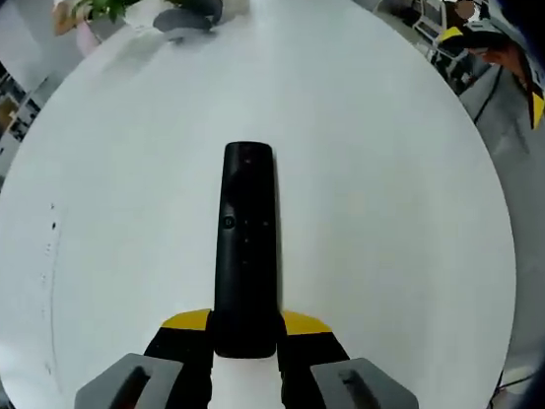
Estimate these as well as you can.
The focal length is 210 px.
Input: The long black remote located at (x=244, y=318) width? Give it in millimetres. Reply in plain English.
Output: For the long black remote located at (x=244, y=318), the width is 36 millimetres.
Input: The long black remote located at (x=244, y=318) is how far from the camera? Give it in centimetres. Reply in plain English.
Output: From the lens, the long black remote located at (x=244, y=318) is about 10.2 centimetres away.
